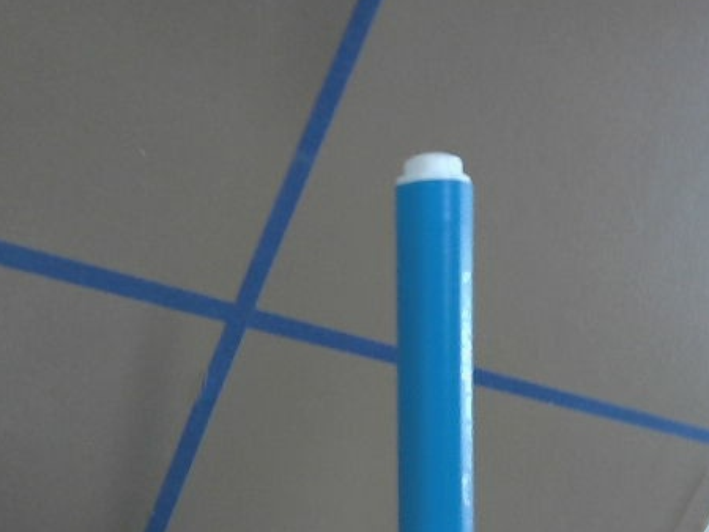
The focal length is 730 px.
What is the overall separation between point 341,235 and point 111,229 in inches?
4.03

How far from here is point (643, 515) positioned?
0.493m

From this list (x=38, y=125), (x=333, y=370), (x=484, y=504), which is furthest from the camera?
(x=484, y=504)

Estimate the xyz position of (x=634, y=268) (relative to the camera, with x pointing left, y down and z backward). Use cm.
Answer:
(-16.3, 0.1, -42.0)

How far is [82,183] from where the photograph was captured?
0.295 metres

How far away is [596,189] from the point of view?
0.392m

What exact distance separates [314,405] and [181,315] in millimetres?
85

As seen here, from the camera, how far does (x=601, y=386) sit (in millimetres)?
439

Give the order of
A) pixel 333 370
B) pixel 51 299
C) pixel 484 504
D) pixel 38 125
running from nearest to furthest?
pixel 38 125, pixel 51 299, pixel 333 370, pixel 484 504

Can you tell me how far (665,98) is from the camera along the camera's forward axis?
391 mm

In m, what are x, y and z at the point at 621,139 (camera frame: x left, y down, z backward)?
(-0.142, -0.067, -0.388)

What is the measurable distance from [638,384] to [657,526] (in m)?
0.128

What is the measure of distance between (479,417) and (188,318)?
180 mm

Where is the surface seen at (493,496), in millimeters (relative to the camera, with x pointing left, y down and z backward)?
(-85, 141, -434)

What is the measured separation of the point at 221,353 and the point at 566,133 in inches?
8.09

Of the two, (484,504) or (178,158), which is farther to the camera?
(484,504)

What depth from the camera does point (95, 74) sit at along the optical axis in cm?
28.5

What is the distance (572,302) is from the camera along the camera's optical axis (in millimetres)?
411

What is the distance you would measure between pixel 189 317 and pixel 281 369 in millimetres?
53

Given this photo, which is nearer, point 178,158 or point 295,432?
point 178,158

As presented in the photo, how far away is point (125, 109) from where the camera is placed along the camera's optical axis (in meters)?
0.293

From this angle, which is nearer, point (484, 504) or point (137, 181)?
point (137, 181)

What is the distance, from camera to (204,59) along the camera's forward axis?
0.299m
